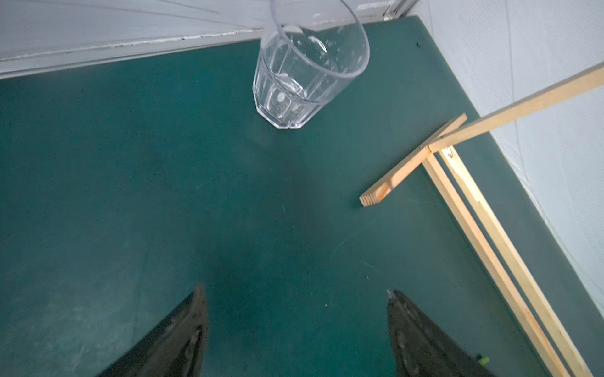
How far is point x=132, y=113 to point x=69, y=255, in cm? Tell me briefly.
A straight line from point x=132, y=113 to point x=69, y=255 would be 10.0 cm long.
How far is point x=228, y=290 to point x=135, y=327, in cm? Tell me briefly.
A straight line from point x=228, y=290 to point x=135, y=327 would be 5.7 cm long.
How far is point x=467, y=240 to point x=304, y=164, in cm? Tell me briefly.
A straight line from point x=467, y=240 to point x=304, y=164 would be 26.1 cm long.
